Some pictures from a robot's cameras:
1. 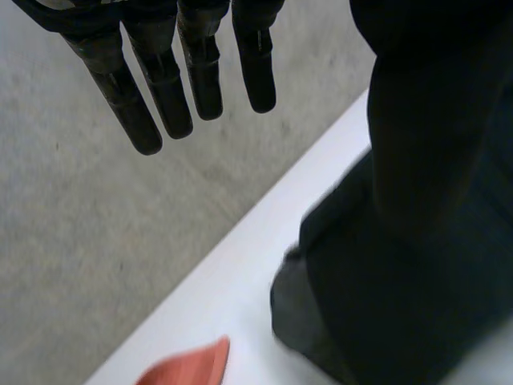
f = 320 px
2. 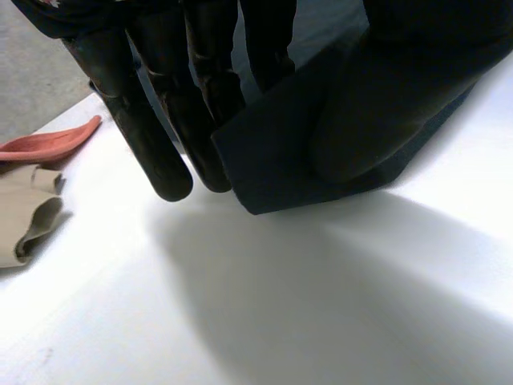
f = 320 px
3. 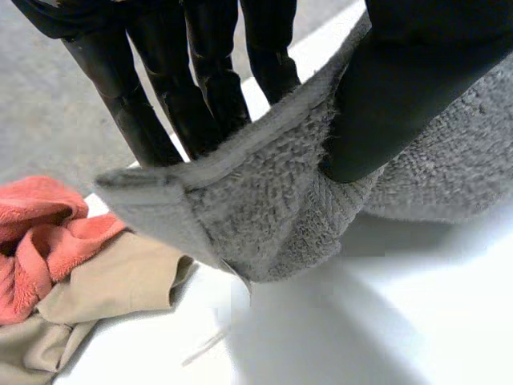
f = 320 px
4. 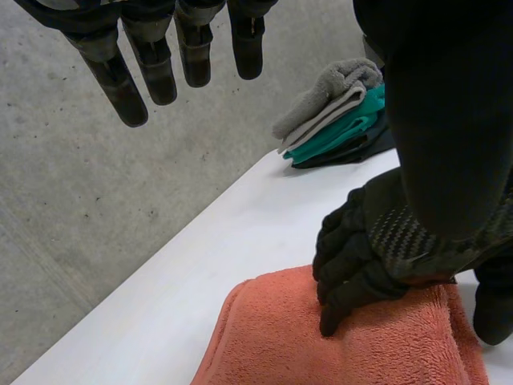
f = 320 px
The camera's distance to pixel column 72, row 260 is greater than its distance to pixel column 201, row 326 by 8 inches.
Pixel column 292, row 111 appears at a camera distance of 24 inches.
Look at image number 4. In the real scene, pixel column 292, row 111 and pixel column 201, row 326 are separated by 17 inches, point to point.
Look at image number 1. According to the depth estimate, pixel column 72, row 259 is 21 inches from the camera.
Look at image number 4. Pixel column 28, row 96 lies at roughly 22 inches from the camera.
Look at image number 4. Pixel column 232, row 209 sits 28 inches from the camera.
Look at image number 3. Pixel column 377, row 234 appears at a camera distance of 9 inches.
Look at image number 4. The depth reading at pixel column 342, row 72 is 22 inches.
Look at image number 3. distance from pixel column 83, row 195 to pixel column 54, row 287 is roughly 16 inches
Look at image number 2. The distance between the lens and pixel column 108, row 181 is 9 inches.
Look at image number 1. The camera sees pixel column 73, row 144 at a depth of 21 inches.
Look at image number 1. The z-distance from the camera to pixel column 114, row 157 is 22 inches.
